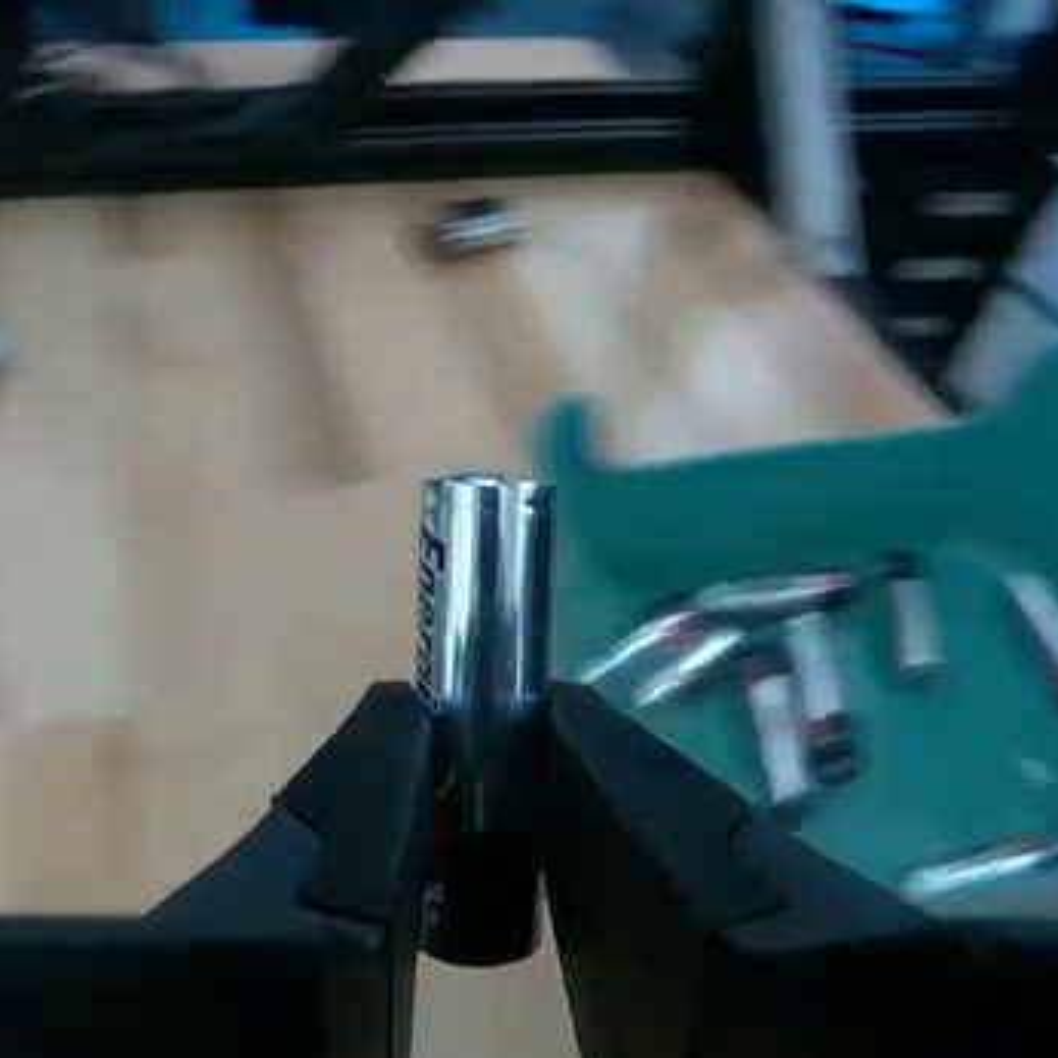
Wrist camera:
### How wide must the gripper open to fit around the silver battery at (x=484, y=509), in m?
0.013 meters wide.

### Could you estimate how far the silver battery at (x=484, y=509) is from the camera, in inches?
I'd estimate 3.9 inches.

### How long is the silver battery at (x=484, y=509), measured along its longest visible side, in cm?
around 3.6 centimeters

